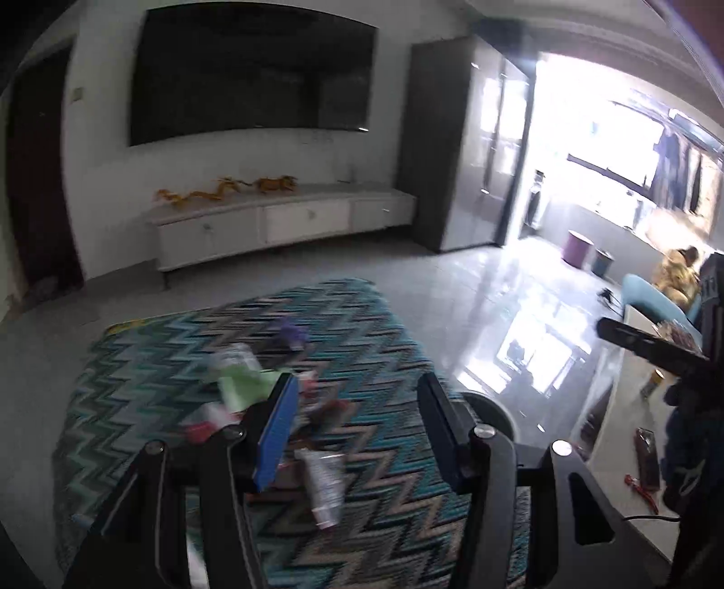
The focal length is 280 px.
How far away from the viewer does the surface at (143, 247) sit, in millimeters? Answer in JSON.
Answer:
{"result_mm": 1280}
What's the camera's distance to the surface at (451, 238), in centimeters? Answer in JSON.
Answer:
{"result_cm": 198.9}
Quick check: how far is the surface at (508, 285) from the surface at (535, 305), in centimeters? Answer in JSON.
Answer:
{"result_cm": 25.9}
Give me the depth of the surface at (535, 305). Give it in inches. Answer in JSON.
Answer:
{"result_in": 62.7}
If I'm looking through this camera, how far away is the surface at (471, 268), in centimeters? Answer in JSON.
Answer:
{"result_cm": 189.5}
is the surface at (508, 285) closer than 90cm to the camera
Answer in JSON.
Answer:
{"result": false}
